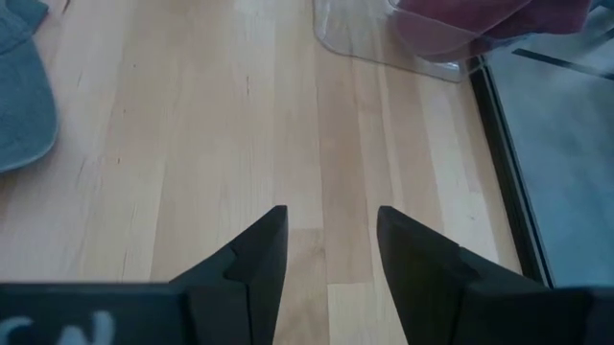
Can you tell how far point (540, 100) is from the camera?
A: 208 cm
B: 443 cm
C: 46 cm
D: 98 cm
A

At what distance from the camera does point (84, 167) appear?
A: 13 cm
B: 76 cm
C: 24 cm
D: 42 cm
C

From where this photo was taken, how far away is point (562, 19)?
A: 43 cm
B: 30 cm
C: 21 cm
B

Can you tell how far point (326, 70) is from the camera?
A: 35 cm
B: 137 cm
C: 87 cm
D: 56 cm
A

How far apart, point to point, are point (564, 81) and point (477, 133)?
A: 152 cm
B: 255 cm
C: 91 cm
B

